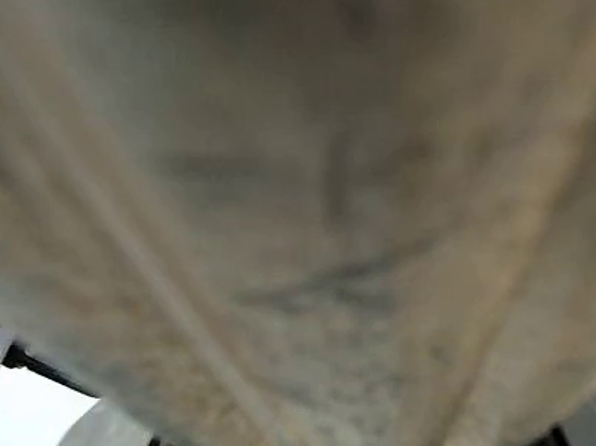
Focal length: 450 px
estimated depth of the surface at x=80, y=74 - 4 cm
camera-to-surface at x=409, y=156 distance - 3 cm
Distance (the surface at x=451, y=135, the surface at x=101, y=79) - 3 cm
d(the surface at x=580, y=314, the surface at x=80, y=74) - 5 cm
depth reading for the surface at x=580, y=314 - 5 cm
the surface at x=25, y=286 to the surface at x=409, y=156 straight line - 4 cm
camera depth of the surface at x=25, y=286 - 5 cm
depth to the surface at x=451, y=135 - 3 cm
